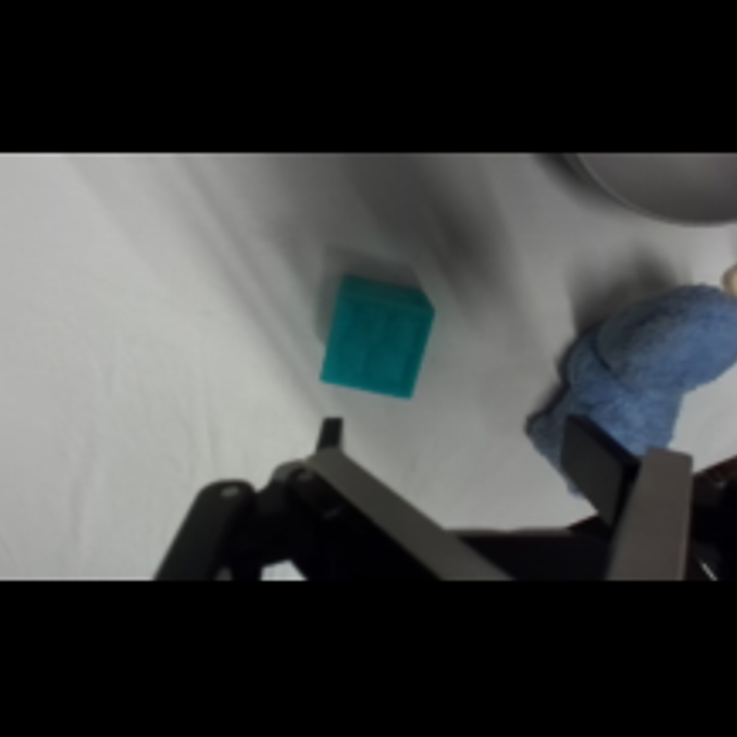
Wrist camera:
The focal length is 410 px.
Operator: Tell me the distance from the camera to the spot at pixel (348,320). Report lengths in cm. Just the number.
Robot: 23.3
Operator: Where in the image do you see a lumpy periwinkle-blue soft toy, and how far from the camera (in cm)?
Robot: (653,368), 22.7 centimetres
Operator: Find the distance between the small teal-blue cube and the camera. Report lengths in cm. Just the number.
Robot: 23.6
